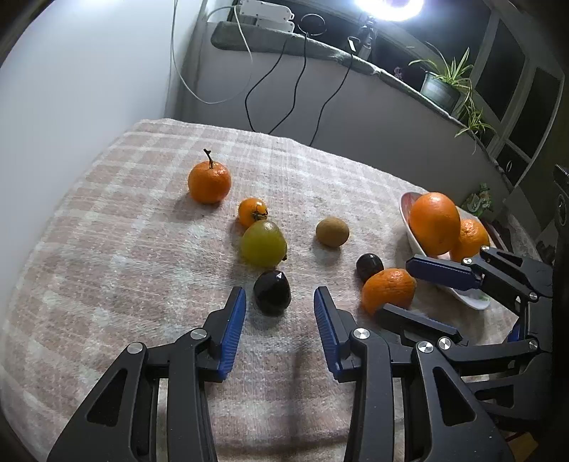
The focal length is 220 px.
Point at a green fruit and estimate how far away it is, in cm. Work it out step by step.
Pixel: (263, 244)
Edges: (248, 227), (278, 263)
Apparent size = sqrt((278 - 248)^2 + (263 - 227)^2) = 47 px
Physical size: about 3.0 cm
Distance = focal length * physical size / apparent size = 220 * 3.0 / 47 = 14.0 cm
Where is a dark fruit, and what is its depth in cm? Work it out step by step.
Pixel: (271, 289)
Edges: (254, 296), (290, 289)
Apparent size = sqrt((290 - 254)^2 + (296 - 289)^2) = 37 px
Physical size: about 2.1 cm
Distance = focal length * physical size / apparent size = 220 * 2.1 / 37 = 12.5 cm
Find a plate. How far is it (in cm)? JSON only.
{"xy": [408, 199], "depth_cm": 23.5}
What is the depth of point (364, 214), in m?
0.233
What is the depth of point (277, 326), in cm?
12.4
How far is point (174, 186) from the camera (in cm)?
18.0
